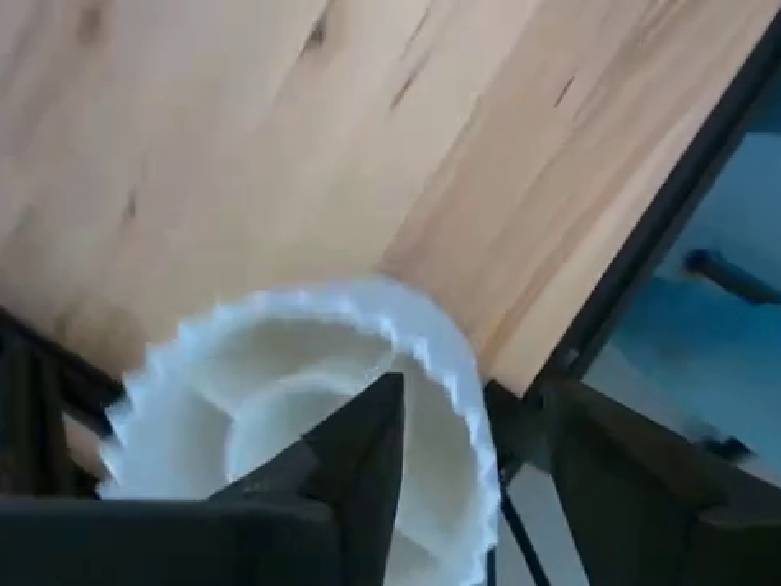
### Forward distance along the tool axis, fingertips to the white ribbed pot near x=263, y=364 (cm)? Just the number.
5.2

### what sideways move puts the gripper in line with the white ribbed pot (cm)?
left by 5.5

